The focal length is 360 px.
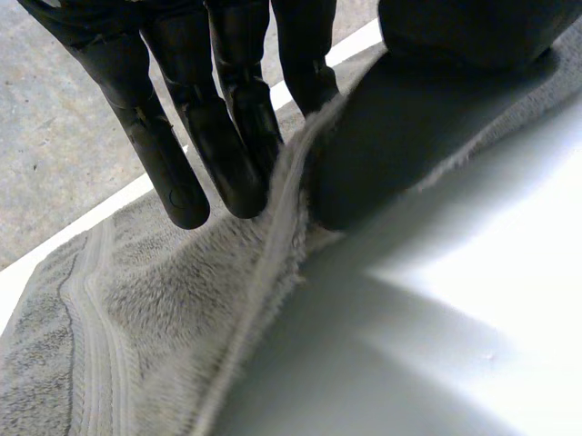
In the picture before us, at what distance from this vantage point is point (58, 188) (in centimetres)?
56.9

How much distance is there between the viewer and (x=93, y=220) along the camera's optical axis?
1.796 feet

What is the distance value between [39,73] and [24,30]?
0.058 metres

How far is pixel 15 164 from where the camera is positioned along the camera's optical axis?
53.4cm

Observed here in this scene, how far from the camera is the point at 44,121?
1.785ft

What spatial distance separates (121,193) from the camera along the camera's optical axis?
0.595 meters

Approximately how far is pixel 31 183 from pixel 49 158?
0.156ft

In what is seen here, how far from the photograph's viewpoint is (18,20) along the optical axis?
1.672 ft

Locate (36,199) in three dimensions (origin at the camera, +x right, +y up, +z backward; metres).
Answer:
(-0.400, 0.034, -0.555)

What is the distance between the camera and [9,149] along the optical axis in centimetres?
52.7

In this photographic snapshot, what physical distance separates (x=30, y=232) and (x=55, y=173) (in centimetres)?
9.9

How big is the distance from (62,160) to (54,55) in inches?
6.19

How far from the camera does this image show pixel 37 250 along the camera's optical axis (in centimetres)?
54.2

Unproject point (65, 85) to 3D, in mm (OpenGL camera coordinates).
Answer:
(-353, 211, -552)

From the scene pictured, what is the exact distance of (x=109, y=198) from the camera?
60.4cm

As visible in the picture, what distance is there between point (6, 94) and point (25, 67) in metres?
0.048

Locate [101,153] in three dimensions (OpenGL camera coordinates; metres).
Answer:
(-0.319, 0.114, -0.595)
